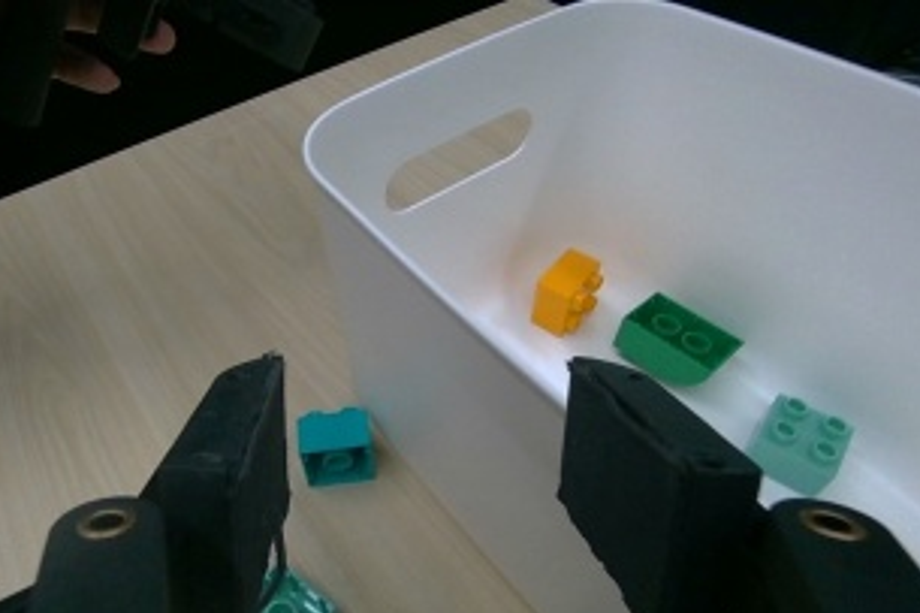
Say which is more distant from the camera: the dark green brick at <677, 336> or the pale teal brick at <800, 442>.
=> dark green brick
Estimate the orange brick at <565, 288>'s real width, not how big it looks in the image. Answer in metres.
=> 0.034
